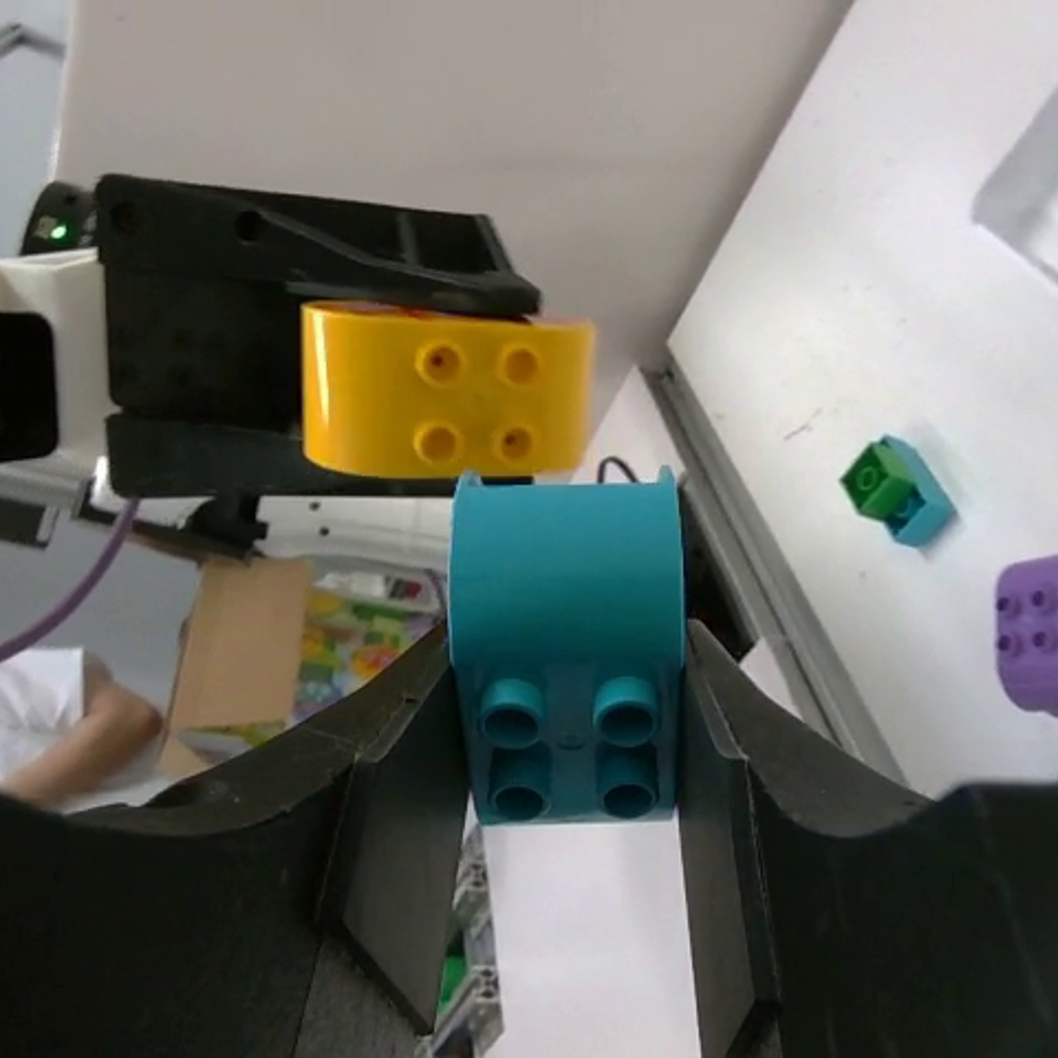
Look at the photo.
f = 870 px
Operator: A person faces the camera. To push the green brick at pixel [878, 483] toward the yellow lego at pixel [411, 395], which way should they slide it, their right or left?
Robot: right
Operator: Which of the yellow lego at pixel [411, 395] or the green brick at pixel [878, 483] could the wrist camera touch with a shorter straight move?
Robot: the yellow lego
Operator: In which direction, rightward or leftward from the camera, would a sideways sweep of the yellow lego at pixel [411, 395] bring it into contact with the green brick at pixel [878, 483]?
Robot: rightward
Operator: Should the photographer's focus distance for the yellow lego at pixel [411, 395] be set farther or nearer compared with that for the green brick at pixel [878, 483]?
Robot: nearer
